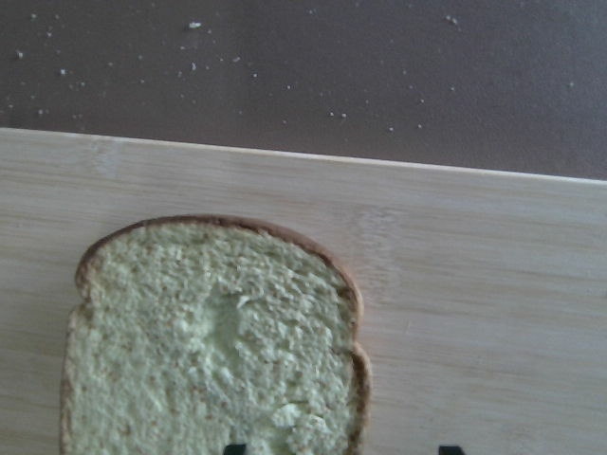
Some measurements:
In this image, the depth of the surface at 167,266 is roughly 15.7 cm.
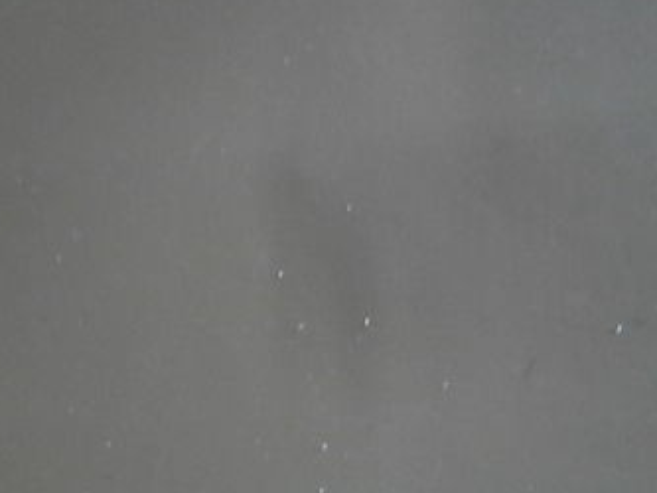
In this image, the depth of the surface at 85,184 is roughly 29.4 cm.
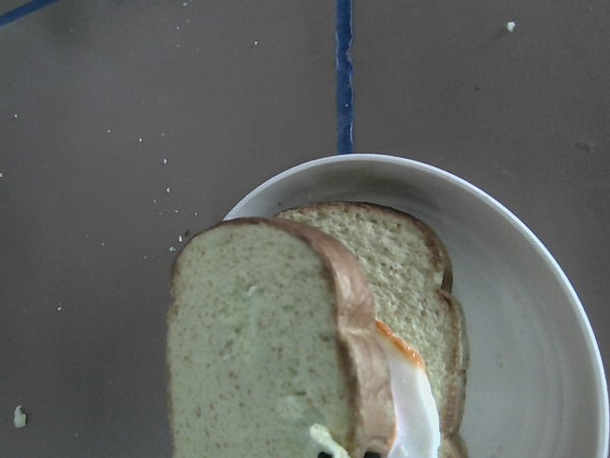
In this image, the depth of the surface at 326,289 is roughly 13.9 cm.
